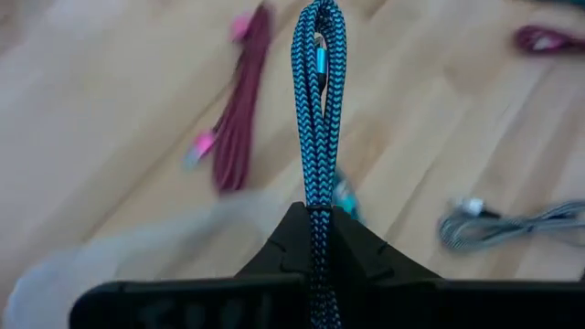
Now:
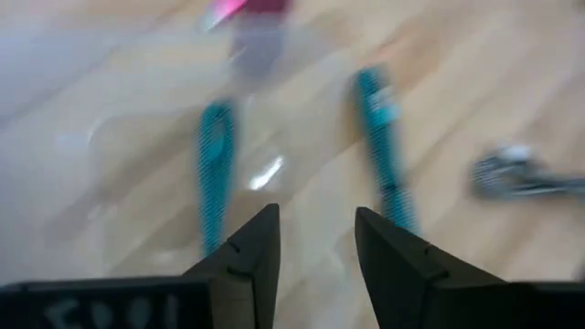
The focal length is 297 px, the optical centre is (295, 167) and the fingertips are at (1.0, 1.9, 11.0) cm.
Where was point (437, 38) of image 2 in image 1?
[381, 126]
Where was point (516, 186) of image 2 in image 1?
[482, 235]
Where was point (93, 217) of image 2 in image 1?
out of view
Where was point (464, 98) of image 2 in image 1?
[417, 167]
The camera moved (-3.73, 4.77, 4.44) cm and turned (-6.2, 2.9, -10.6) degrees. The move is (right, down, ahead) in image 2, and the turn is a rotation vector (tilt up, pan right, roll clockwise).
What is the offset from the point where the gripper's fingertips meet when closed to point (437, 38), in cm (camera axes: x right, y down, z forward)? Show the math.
Same point in image 1: (381, 126)
Lens distortion: small
With the camera's turn undone = (381, 126) rotated by (6.2, -2.9, 10.6) degrees = (375, 109)
Disparity in y = 109 - 38 = 71 px
Pixels from centre = 109 - 167 = -58 px
Depth = (focal length × move down - pixels from centre × move ahead) / disparity = (297 × 4.77 - (-58) × 4.44) / 71 = (1416.69 - (-257.52)) / 71 = 1674.21 / 71 = 23.6 cm
Right of the camera ≈ 11.5 cm
Down from the camera ≈ -10.4 cm
Offset = (right, down, depth) - fingertips = (11.5, -10.4, 23.6) - (1.0, 1.9, 11.0) = (10.5, -12.3, 12.6) cm
Is that point where the fingertips would close? no
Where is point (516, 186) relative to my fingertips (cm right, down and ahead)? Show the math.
Same point in image 1: (482, 235)
Lens distortion: small
With the camera's turn undone = (482, 235) rotated by (6.2, -2.9, 10.6) degrees = (446, 231)
Disparity in x = 446 - 516 = -70 px
Pixels from centre = 446 - 295 = 151 px
Depth = (focal length × move right - pixels from centre × move ahead) / disparity = (297 × (-3.73) - 151 × 4.44) / (-70) = (-1107.81 - 670.44) / (-70) = -1778.25 / (-70) = 25.4 cm
Right of the camera ≈ 19.2 cm
Down from the camera ≈ 1.7 cm
Offset = (right, down, depth) - fingertips = (19.2, 1.7, 25.4) - (1.0, 1.9, 11.0) = (18.2, -0.2, 14.4) cm
Is that point where the fingertips would close? no
